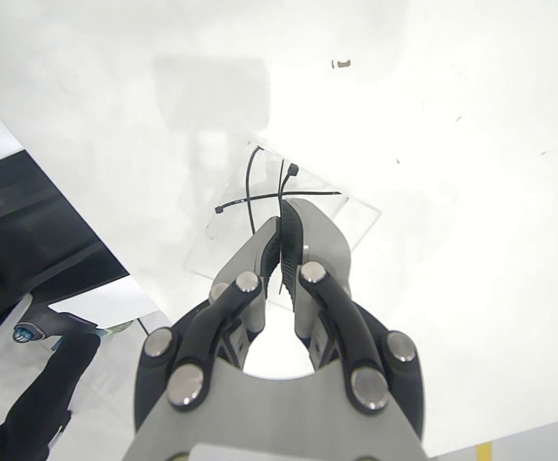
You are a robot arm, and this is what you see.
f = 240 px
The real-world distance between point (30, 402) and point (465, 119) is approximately 123.5 centimeters.
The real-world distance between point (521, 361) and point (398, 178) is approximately 28.0 centimeters.
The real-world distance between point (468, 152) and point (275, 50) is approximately 15.6 centimeters.
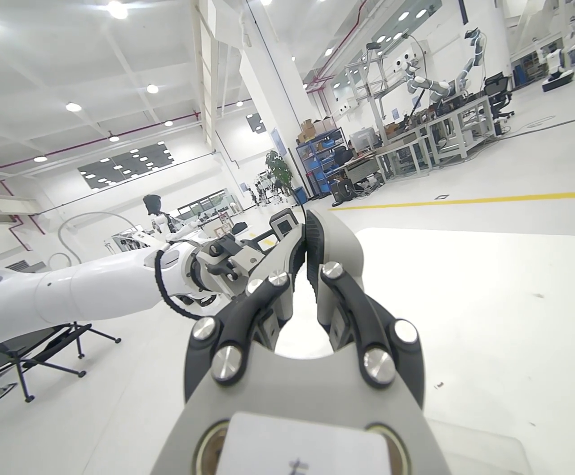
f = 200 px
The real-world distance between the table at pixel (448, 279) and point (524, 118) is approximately 528.0 centimeters.
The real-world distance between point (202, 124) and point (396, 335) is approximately 784.3 centimeters.
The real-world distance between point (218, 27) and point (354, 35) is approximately 391.1 centimeters.
